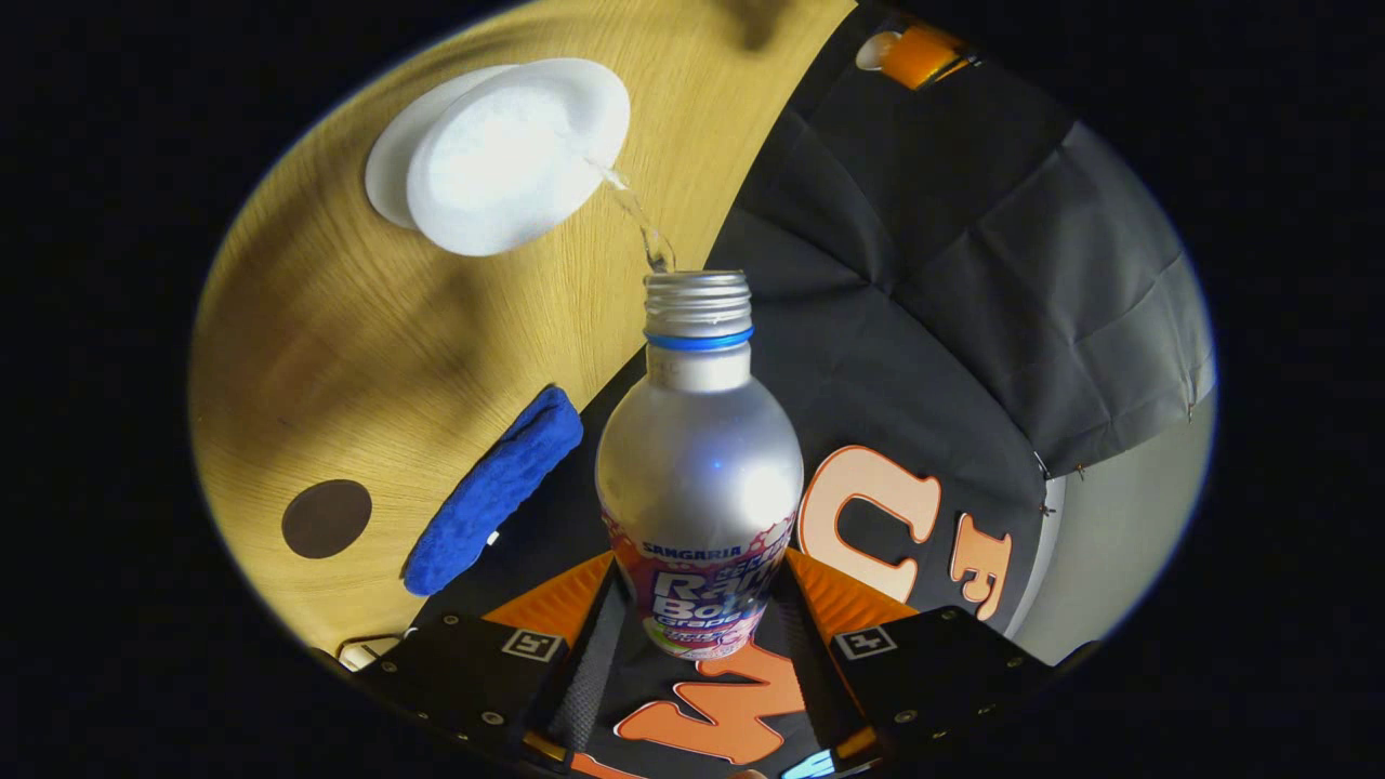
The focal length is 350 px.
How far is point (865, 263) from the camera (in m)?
0.611
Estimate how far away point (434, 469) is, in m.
0.223
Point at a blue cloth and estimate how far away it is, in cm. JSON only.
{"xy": [541, 436], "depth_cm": 32.5}
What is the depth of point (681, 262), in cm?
47.1
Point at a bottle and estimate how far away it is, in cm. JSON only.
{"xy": [699, 458], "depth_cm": 7.3}
